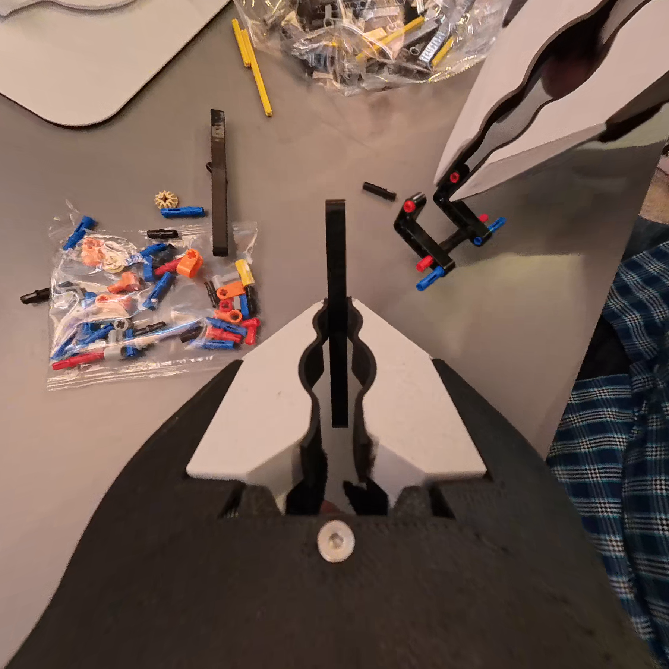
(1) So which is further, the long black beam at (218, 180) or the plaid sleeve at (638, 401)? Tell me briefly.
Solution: It's the plaid sleeve.
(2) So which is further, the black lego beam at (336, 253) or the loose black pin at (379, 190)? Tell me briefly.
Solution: It's the loose black pin.
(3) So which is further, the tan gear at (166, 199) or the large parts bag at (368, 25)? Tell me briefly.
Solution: It's the large parts bag.
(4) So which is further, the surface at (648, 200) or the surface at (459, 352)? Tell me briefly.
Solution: It's the surface at (648, 200).
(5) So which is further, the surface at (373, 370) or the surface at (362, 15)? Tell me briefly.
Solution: It's the surface at (362, 15).
